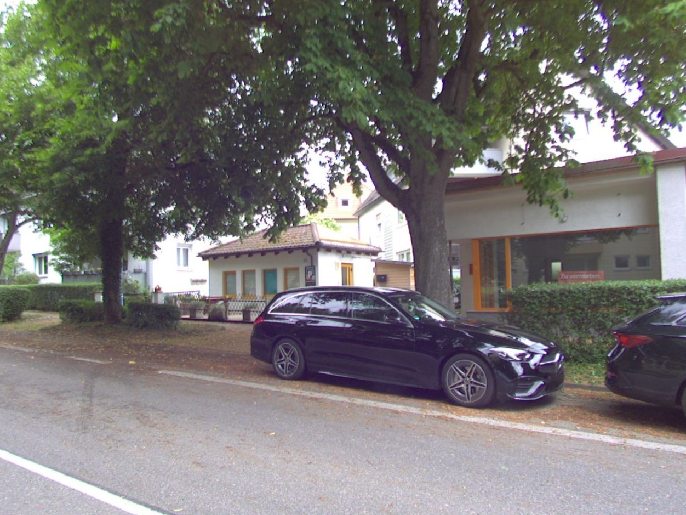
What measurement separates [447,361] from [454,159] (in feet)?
14.6

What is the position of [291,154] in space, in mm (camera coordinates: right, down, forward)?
(-1107, -2111, 11607)

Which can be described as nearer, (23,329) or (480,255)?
(480,255)

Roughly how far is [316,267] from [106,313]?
807 cm

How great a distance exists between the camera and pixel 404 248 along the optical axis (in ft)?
100.0

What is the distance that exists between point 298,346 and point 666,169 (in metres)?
9.33

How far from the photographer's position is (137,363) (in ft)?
32.7

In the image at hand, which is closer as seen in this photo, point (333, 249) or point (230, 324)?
point (230, 324)

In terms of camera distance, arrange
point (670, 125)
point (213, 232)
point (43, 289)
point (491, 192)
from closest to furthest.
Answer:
point (670, 125), point (491, 192), point (213, 232), point (43, 289)

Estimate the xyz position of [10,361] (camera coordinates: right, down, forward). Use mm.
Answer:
(-6456, 1968, 10003)

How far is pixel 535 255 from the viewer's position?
1919 cm

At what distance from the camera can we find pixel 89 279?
85.7 ft

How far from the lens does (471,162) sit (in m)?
10.6

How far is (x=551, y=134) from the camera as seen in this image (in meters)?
9.92

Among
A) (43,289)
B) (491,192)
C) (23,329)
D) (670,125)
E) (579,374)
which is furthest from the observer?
(43,289)

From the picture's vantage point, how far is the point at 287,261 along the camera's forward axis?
2182 cm

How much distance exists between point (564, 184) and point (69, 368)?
9.13 metres

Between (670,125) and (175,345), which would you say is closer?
(670,125)

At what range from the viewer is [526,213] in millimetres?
14618

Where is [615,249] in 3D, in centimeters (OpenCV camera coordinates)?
(840, -23, 1798)

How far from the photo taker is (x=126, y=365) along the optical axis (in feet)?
31.8

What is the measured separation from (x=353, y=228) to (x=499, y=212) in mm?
34921

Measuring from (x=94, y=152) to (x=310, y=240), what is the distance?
1108cm
